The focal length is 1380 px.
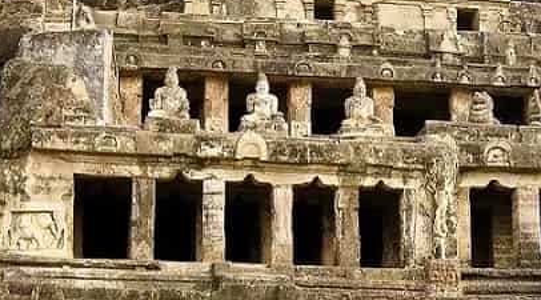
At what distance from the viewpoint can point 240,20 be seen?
111 feet

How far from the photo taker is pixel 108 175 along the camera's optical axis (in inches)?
1005

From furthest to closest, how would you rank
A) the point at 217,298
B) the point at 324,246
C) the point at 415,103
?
the point at 415,103
the point at 324,246
the point at 217,298

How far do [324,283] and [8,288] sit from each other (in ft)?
18.7

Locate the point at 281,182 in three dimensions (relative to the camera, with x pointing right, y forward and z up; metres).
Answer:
(0.21, 25.90, -0.60)

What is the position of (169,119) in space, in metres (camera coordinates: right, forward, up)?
(-1.88, 26.05, 0.57)

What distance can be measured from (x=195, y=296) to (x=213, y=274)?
1.89 meters

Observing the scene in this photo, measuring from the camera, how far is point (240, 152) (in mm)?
25686

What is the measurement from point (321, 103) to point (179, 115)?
7.97 metres

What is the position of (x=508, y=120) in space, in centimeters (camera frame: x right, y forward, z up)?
(593, 3423, 73)

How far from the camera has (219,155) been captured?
25.6 m

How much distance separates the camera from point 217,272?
24.6m

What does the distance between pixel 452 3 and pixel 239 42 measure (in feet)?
23.0

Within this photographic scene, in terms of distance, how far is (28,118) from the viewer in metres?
25.6

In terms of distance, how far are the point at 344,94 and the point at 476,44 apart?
3.67 m

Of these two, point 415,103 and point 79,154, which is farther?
point 415,103

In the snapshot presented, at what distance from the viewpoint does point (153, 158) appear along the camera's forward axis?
25.5 metres

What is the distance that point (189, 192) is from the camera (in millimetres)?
28100

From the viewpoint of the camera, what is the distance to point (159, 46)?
32871mm

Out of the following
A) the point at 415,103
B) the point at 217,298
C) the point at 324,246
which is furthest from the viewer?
the point at 415,103

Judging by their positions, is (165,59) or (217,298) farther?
(165,59)

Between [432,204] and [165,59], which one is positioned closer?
[432,204]

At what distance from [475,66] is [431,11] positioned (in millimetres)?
4255
